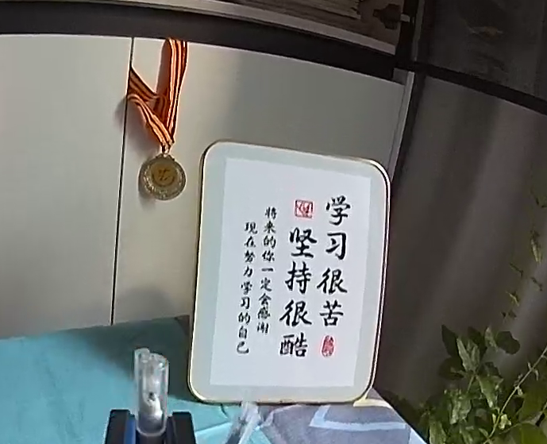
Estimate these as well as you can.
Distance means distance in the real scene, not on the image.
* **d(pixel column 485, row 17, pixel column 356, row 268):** 58.9cm
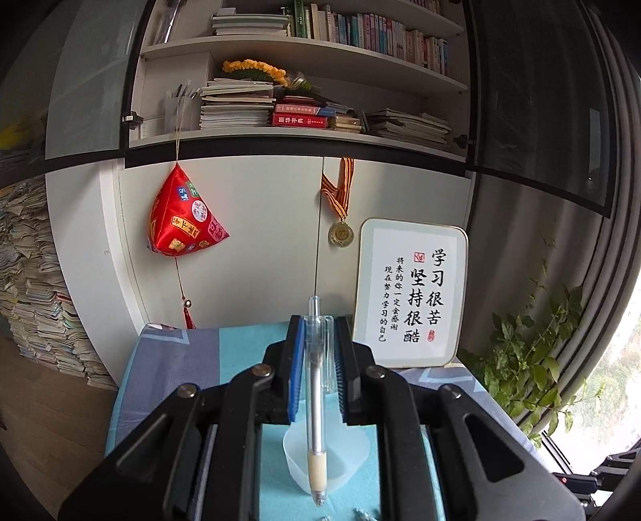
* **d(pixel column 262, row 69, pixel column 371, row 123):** 41.9cm
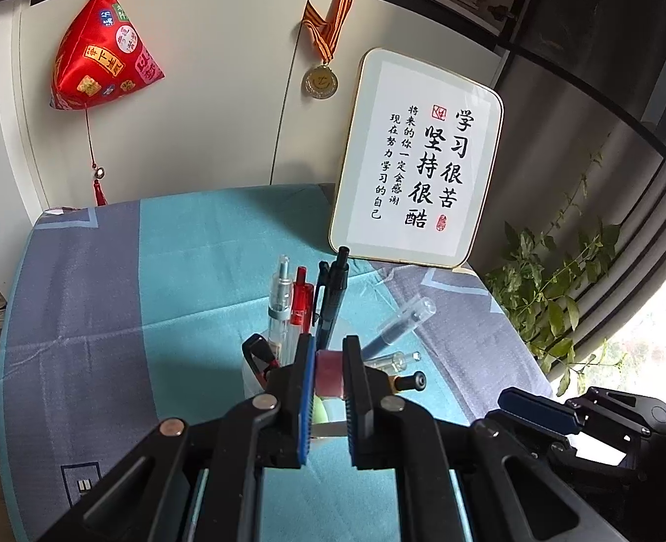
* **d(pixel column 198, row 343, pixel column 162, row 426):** 18.6cm
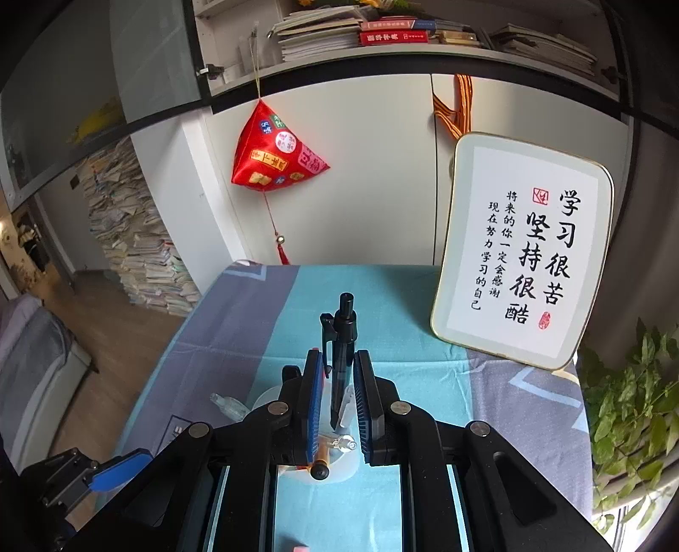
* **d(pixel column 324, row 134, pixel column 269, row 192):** 20.8cm
